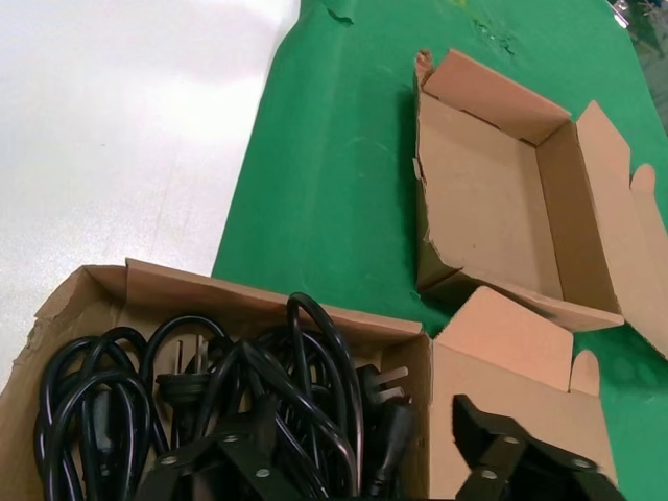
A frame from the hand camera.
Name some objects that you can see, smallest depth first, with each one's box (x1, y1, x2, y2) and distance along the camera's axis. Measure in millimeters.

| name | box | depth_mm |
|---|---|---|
| black power cable | [34, 293, 368, 501] | 194 |
| brown cardboard box | [0, 260, 615, 501] | 300 |
| brown cardboard box | [415, 51, 668, 355] | 444 |

